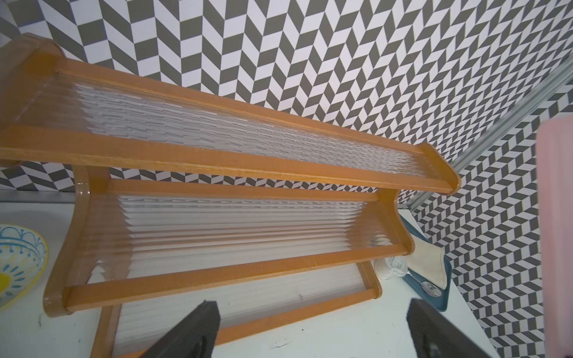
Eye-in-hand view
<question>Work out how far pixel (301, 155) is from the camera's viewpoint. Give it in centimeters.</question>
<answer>~22.2 cm</answer>
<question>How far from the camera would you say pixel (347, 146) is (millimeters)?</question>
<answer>~283 mm</answer>
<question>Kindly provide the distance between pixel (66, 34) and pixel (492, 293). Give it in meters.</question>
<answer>~1.064 m</answer>
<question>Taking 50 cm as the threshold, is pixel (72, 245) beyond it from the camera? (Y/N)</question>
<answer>N</answer>
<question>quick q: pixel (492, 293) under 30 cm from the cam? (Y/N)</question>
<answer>N</answer>
